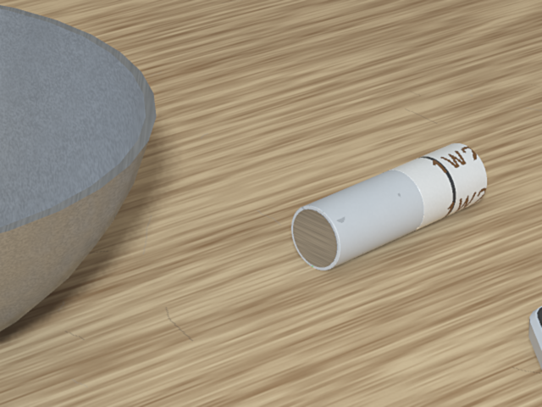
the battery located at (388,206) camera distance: 68.1 cm
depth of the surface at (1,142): 68.9 cm
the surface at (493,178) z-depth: 74.0 cm
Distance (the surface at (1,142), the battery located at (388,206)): 12.3 cm
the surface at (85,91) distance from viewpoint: 67.1 cm
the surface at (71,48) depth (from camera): 67.7 cm
